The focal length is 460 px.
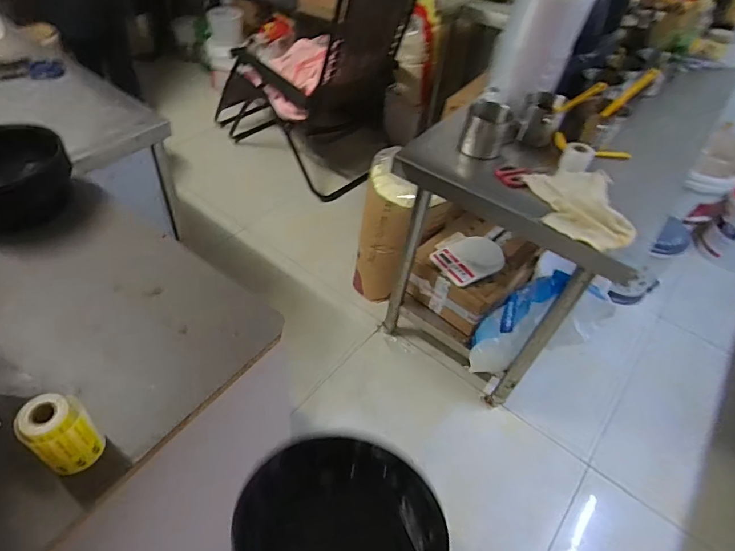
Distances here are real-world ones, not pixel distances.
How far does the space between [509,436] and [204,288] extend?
122.3 cm

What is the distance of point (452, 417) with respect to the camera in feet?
5.451

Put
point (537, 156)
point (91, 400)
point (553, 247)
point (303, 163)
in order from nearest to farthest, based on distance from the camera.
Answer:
point (91, 400), point (553, 247), point (537, 156), point (303, 163)

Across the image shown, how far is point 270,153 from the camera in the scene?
2.324 m

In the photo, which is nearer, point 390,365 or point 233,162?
point 390,365

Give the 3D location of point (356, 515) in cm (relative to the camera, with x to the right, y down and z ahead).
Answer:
(-1.5, 28.8, 54.7)

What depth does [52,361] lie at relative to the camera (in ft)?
2.134

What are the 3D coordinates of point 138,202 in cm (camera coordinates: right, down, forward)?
(-64.7, -20.6, 122.8)

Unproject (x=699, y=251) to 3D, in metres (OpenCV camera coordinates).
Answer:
(1.535, -0.113, 2.288)

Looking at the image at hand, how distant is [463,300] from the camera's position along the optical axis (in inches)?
58.19

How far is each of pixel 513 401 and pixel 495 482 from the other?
277mm

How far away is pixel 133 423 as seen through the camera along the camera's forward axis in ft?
1.996

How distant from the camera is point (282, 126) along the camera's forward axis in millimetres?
2160

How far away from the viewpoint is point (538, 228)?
3.529 ft

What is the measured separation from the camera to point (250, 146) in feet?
7.925

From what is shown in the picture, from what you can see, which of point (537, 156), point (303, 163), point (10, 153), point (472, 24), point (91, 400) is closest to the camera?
point (91, 400)

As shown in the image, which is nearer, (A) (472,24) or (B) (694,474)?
(B) (694,474)

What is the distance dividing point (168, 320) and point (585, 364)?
1.355 metres

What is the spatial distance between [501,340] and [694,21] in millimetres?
1310

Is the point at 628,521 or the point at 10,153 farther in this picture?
the point at 628,521

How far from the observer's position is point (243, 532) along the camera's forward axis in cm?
49.4

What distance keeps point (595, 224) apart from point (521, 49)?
51.9 centimetres

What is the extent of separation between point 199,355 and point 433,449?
1.197 metres
